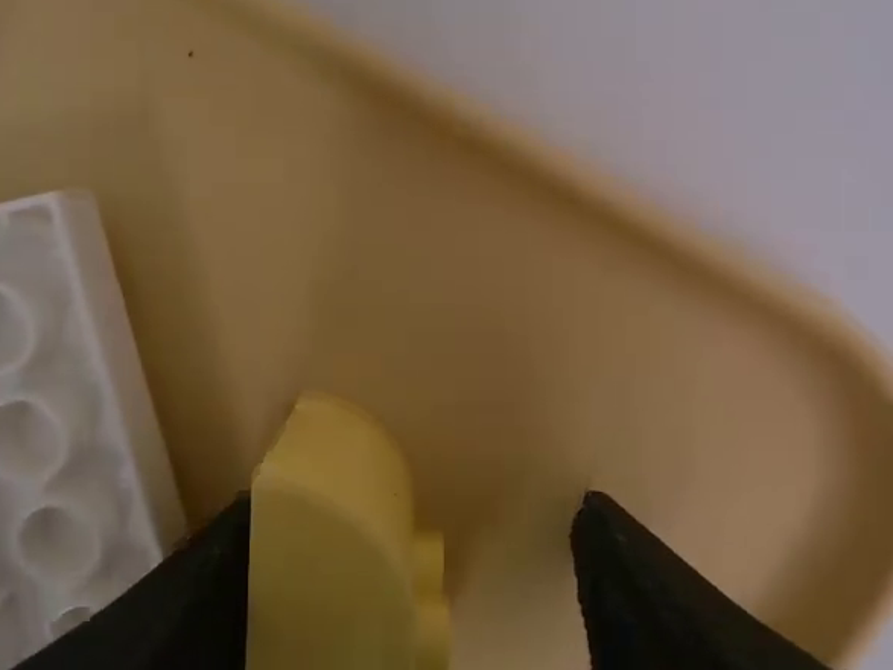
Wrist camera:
Q1. Say whether the white plastic brick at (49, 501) is less than 10 cm from the pincer tips.
A. Yes
B. No
A1. A

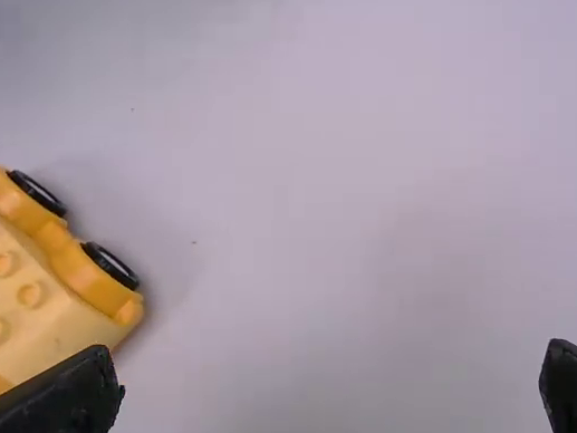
Q2. Say whether the studded yellow brick is less than 5 cm from the pincer tips.
A. Yes
B. No
A2. B

